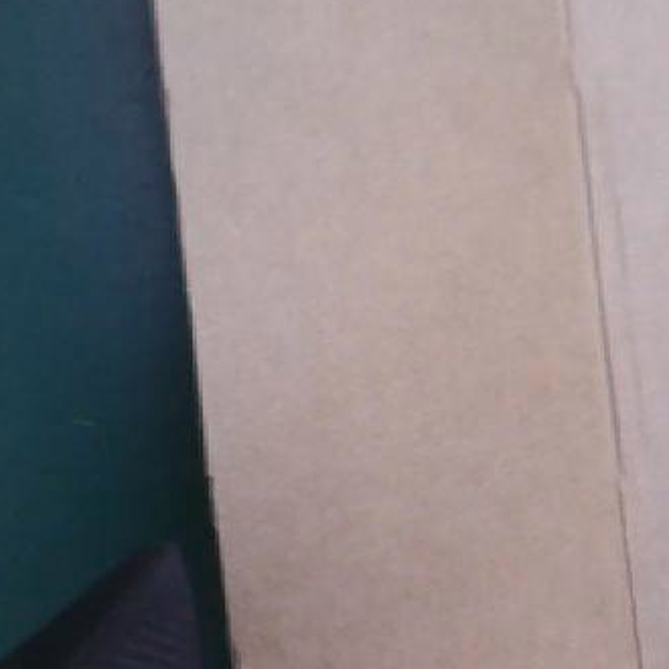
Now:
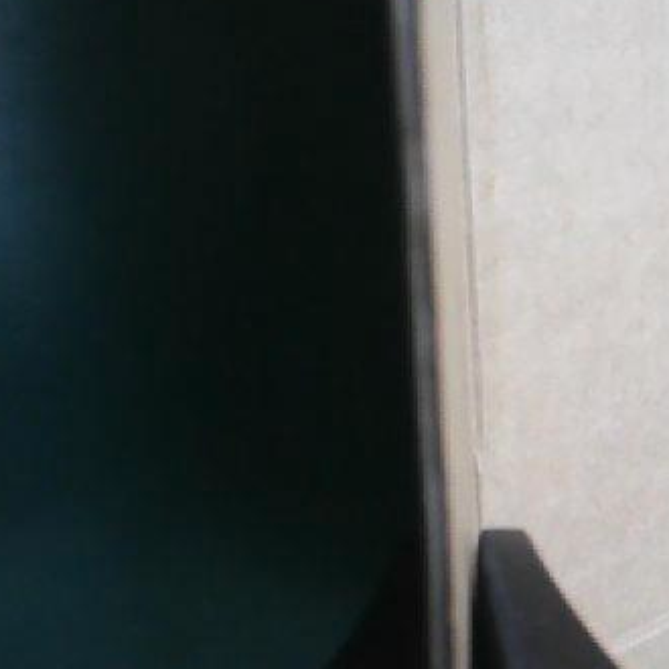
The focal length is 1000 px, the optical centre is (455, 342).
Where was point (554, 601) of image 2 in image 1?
on the gripper
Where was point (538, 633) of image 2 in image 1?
on the gripper
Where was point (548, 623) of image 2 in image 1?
on the gripper
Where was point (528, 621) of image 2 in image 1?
on the gripper
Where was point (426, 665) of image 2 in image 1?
on the gripper
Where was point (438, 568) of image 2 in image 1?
on the gripper
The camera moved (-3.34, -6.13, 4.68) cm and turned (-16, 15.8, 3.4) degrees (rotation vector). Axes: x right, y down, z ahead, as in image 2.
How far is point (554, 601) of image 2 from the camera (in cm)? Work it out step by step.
In image 1: it moves with the camera, so can't triangulate
Estimated depth: about 9.8 cm
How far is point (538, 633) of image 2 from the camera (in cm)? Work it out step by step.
In image 1: it moves with the camera, so can't triangulate
Estimated depth: about 9.1 cm
